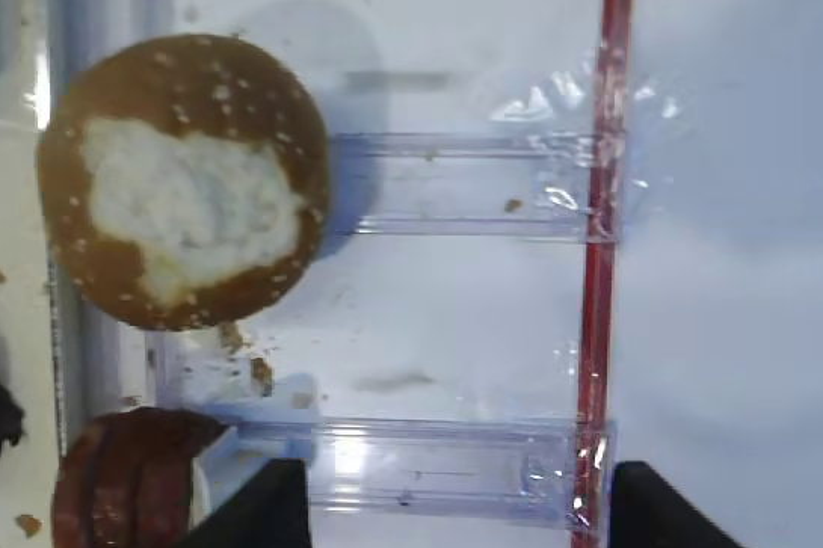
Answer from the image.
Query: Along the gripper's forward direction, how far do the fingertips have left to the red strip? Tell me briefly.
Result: 14.2 cm in the pointing direction.
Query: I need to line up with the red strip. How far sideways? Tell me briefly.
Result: About 4.9 cm right, I think.
